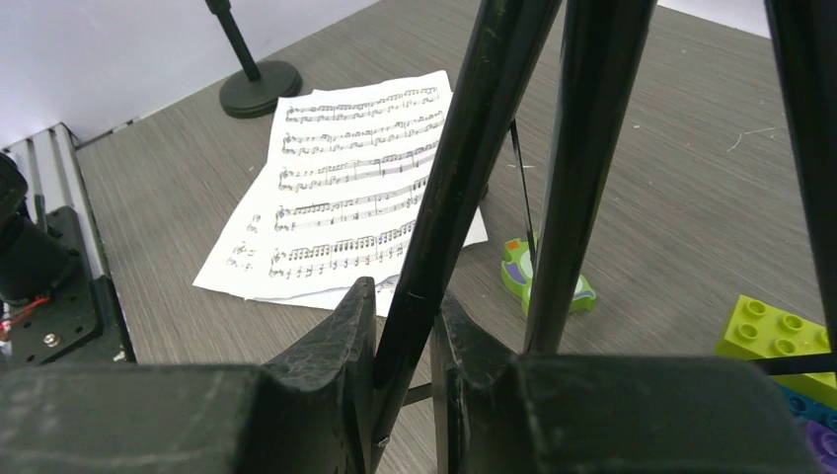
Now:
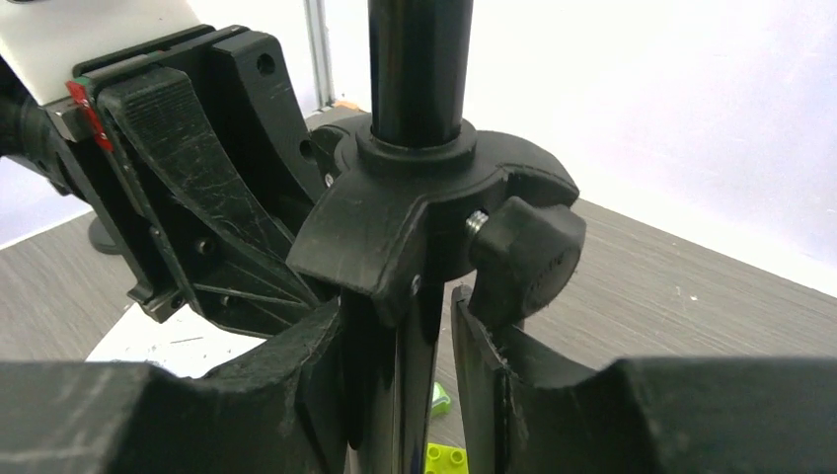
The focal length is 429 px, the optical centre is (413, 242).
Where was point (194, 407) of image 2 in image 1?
on the gripper
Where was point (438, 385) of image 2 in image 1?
[580, 277]
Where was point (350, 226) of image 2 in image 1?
moved
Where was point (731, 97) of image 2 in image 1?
out of view
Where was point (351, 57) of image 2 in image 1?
out of view
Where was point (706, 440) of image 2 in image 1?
on the gripper
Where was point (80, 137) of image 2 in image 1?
moved
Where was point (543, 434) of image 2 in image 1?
on the gripper
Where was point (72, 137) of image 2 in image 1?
moved
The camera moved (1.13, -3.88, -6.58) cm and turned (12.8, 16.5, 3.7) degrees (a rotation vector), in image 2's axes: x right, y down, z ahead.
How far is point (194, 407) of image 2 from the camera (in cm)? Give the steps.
In image 1: it moves with the camera, so can't triangulate
Depth by eye ≈ 4.2 cm
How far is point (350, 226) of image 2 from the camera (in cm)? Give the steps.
In image 1: it moved, so can't triangulate
Depth by eye ≈ 8.8 cm
